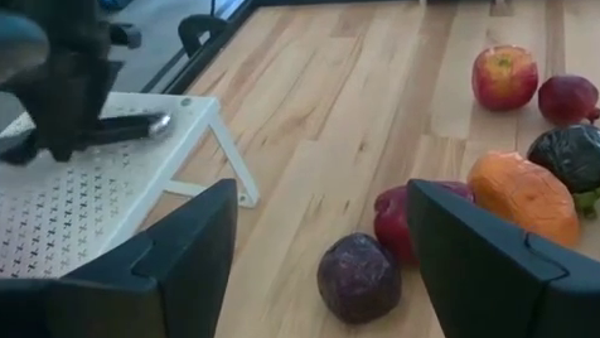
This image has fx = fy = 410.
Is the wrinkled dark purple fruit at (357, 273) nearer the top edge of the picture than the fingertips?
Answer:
No.
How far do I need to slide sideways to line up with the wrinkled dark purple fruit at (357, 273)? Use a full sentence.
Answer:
The arm's lateral step to align the jaws with the wrinkled dark purple fruit at (357, 273) is 1.4 inches to the right.
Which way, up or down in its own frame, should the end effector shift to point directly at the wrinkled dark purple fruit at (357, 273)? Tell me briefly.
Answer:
Go down.
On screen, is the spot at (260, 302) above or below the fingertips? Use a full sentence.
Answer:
The spot at (260, 302) appears below the fingertips in the camera image.
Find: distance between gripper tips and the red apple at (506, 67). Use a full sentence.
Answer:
The gap from the gripper tips to the red apple at (506, 67) is around 14.5 inches.
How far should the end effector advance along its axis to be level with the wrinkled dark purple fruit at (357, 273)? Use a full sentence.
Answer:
The forward offset of the wrinkled dark purple fruit at (357, 273) from the gripper's fingertips along the tool axis is 5.6 inches.
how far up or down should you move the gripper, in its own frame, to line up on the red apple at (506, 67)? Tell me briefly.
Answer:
Go 1.1 inches down.
